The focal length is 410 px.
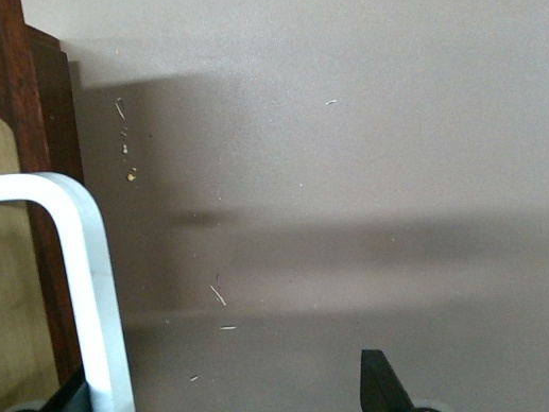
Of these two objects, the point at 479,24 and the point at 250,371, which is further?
the point at 250,371

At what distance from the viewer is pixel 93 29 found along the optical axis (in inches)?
10.51

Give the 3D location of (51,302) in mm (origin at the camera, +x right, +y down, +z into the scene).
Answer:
(-81, 35, 147)

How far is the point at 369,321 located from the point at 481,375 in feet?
0.272

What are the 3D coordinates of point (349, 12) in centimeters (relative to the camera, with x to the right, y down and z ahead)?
(4.6, -11.9, 25.1)

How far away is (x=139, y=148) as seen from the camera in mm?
276

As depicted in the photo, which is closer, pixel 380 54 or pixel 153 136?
pixel 380 54

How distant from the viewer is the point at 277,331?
28.5cm

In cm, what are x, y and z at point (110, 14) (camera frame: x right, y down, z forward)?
(-10.7, -12.5, 26.5)

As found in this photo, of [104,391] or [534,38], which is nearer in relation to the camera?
[104,391]

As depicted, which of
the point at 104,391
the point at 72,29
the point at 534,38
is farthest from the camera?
the point at 72,29

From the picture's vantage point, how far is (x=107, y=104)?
0.273 meters

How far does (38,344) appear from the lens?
0.445 feet

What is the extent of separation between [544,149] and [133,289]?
28.4 cm

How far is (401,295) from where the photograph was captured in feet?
0.898

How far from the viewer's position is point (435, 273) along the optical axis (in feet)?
0.884

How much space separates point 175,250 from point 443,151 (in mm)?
187

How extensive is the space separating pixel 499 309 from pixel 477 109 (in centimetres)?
12.9

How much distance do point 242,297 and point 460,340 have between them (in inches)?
5.82

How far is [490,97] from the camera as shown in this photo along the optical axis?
25.1cm

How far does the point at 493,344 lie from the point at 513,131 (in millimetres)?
139

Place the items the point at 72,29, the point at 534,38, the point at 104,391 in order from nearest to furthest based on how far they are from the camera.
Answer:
the point at 104,391 → the point at 534,38 → the point at 72,29

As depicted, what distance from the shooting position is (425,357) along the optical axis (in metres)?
0.278
